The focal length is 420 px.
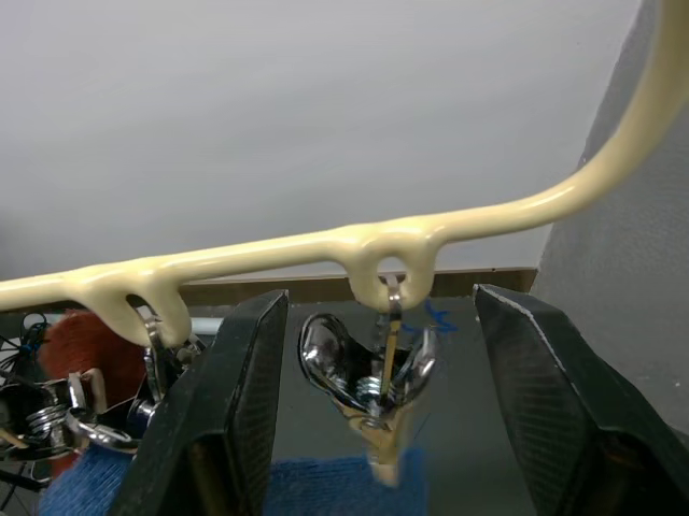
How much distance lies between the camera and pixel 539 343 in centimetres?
7.4

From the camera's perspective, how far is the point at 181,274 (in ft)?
0.36

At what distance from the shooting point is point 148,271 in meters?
0.11

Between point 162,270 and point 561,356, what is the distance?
0.301ft

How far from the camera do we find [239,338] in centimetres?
7.5

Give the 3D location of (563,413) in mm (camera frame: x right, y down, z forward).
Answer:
(35, 25, 66)

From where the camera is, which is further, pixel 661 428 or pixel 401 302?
pixel 401 302

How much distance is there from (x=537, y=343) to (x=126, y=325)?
10.1 centimetres

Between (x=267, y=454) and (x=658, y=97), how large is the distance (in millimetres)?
105

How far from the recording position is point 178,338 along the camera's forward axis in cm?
11.6

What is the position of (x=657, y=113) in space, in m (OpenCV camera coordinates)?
(0.063, -0.029, 0.085)

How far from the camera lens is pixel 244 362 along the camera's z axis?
70mm

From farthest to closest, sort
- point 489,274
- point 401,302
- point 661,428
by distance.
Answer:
point 489,274 > point 401,302 > point 661,428

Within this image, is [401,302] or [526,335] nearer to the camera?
[526,335]

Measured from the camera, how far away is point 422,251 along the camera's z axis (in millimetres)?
105

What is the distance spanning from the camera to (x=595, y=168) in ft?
0.32

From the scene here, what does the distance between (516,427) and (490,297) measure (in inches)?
1.11

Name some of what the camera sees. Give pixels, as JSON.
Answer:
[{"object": "metal clip", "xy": [371, 377]}]
